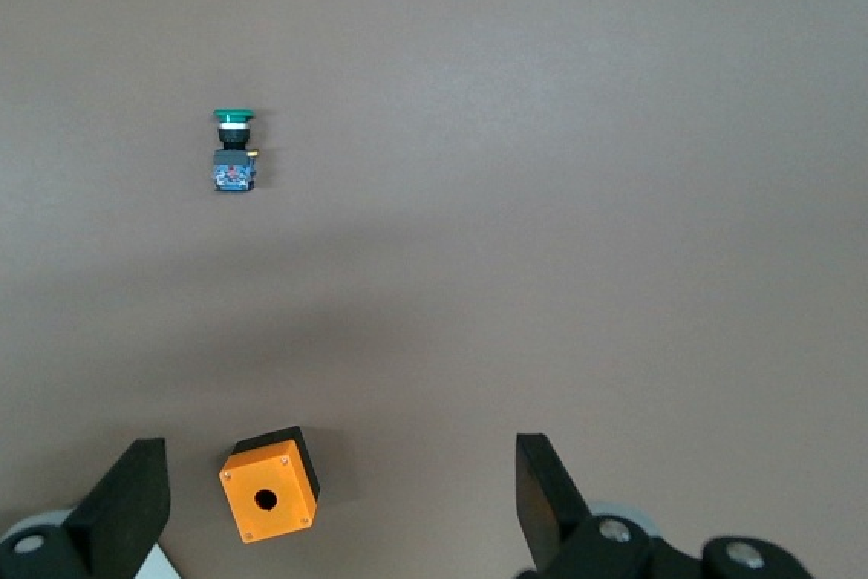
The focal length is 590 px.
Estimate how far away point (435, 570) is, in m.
0.65
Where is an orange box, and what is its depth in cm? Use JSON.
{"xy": [268, 483], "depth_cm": 57.5}
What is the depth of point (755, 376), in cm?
60.9
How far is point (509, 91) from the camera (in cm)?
57.8
